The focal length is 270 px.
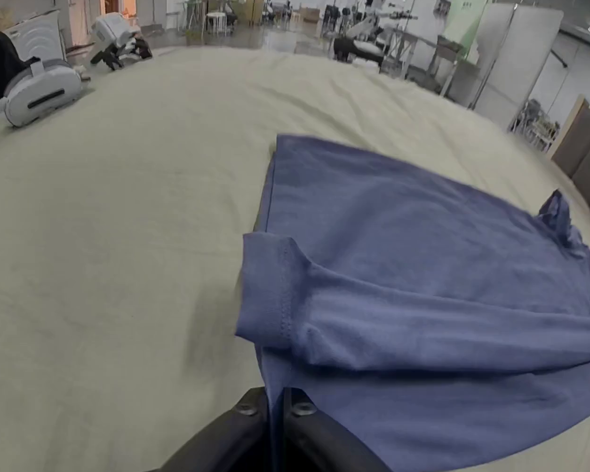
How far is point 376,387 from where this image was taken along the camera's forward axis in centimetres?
13.2

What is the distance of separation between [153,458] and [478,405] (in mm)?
202

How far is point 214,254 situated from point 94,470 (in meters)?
0.155

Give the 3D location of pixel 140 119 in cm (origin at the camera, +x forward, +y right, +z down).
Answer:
(30.4, -20.3, -16.6)

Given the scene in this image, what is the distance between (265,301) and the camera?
135 millimetres

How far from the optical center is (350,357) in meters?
0.134

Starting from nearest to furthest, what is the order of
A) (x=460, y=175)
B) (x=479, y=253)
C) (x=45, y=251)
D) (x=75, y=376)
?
(x=75, y=376), (x=45, y=251), (x=479, y=253), (x=460, y=175)

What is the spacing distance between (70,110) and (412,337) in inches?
23.07

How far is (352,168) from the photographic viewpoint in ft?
0.909

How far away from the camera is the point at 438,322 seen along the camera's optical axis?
0.522 feet

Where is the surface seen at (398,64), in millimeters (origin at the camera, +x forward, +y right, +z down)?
(3354, 1562, -2624)

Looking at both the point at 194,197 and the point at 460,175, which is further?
the point at 460,175

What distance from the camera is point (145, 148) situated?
254 mm

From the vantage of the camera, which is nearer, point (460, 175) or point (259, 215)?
point (259, 215)

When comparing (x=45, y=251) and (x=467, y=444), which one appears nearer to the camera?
(x=467, y=444)

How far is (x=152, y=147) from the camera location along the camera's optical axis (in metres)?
0.257

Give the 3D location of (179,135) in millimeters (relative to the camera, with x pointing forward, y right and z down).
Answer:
(280, -130, -121)

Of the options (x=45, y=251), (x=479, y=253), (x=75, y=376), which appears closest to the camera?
(x=75, y=376)

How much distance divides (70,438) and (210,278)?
0.132 metres

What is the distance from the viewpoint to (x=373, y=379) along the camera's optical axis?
13.5 cm

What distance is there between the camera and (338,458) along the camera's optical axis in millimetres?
55

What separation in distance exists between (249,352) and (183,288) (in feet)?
0.191

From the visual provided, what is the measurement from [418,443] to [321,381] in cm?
7.2
